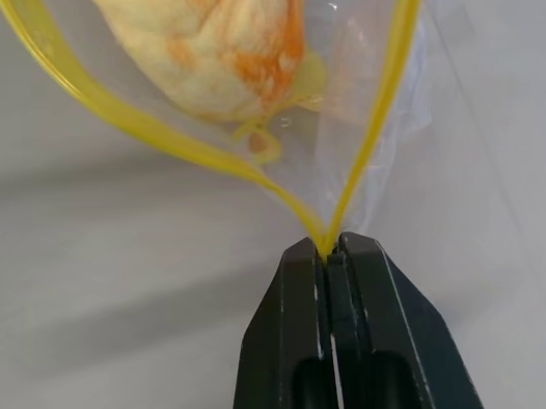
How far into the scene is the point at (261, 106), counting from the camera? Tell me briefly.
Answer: 132 millimetres or so.
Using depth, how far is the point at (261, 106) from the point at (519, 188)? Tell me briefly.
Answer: Just about 172 millimetres.
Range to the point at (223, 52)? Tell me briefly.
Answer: 113 millimetres.
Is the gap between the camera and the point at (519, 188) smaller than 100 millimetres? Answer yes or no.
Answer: no
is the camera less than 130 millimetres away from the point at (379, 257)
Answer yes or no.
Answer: yes
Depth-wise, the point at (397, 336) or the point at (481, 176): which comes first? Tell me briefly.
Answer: The point at (397, 336), by the look of it.
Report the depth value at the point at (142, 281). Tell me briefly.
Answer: Roughly 143 millimetres from the viewpoint.
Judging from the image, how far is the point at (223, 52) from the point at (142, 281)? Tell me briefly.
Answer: Estimated: 81 millimetres.
